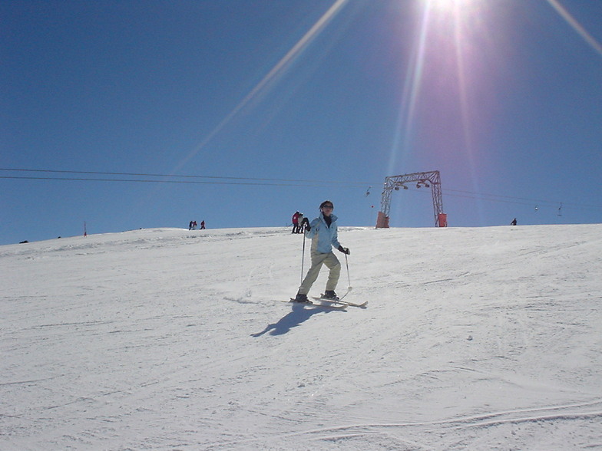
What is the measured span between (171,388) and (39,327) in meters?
3.39

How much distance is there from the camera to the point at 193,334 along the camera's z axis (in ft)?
17.9

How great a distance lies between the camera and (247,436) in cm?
301

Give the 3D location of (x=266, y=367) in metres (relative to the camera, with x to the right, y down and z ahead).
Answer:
(-0.36, 1.47, 4.28)

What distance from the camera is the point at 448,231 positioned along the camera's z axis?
62.0 ft

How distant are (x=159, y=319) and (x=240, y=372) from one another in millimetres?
2653

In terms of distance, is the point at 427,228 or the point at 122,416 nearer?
the point at 122,416

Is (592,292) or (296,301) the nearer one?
(592,292)

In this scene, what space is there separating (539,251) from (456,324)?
6288 mm

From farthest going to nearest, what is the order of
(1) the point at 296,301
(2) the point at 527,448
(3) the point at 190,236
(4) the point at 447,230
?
(3) the point at 190,236, (4) the point at 447,230, (1) the point at 296,301, (2) the point at 527,448

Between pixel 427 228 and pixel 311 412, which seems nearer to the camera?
pixel 311 412

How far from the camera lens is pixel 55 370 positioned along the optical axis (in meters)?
4.34

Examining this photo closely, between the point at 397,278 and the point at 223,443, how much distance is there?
6468 mm

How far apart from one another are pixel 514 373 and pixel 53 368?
4.63 metres

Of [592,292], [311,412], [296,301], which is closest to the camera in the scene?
[311,412]

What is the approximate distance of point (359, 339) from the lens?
16.3ft

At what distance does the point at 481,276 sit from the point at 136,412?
266 inches

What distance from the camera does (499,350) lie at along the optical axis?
4.24 meters

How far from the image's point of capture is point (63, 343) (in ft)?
17.3

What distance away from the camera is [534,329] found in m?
4.71

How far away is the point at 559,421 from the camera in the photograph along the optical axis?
9.52 feet

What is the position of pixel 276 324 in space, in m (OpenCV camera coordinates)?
(-0.35, 1.42, 5.91)

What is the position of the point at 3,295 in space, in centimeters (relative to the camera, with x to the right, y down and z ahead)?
(-613, 145, 848)
